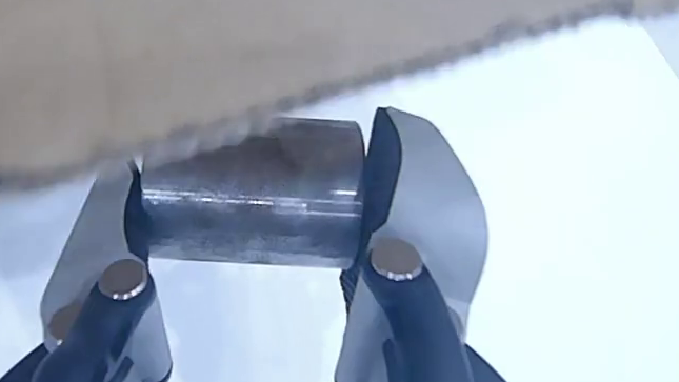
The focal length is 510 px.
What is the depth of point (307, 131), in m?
0.118
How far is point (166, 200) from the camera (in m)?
0.110
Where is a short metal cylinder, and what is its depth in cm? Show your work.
Position in the image: (276, 196)
Edges: (142, 185), (359, 194)
Apparent size = sqrt((359 - 142)^2 + (194 - 185)^2) = 217 px
Physical size ≈ 4.7 cm
Depth = focal length * physical size / apparent size = 510 * 4.7 / 217 = 11.0 cm
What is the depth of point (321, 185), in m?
0.111
